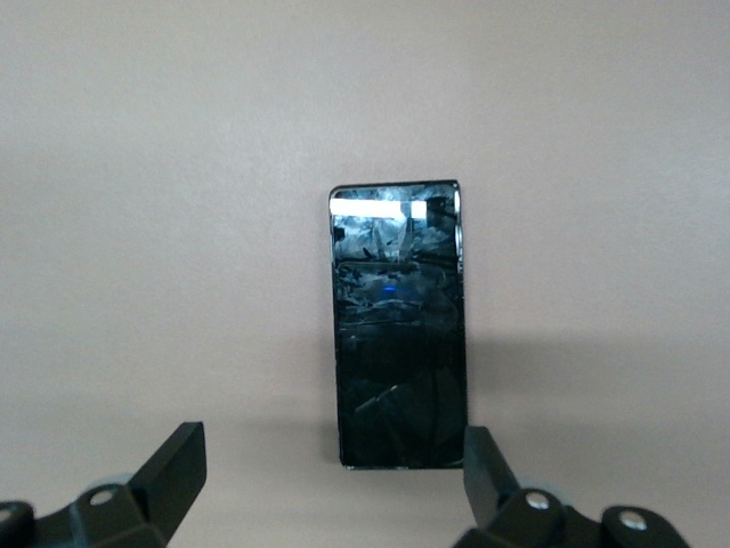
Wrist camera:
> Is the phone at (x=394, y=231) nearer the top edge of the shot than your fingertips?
yes
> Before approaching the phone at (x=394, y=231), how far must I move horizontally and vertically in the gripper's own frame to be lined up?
2.5 cm to the right, 7.5 cm up
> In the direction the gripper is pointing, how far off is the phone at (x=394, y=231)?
7.5 cm
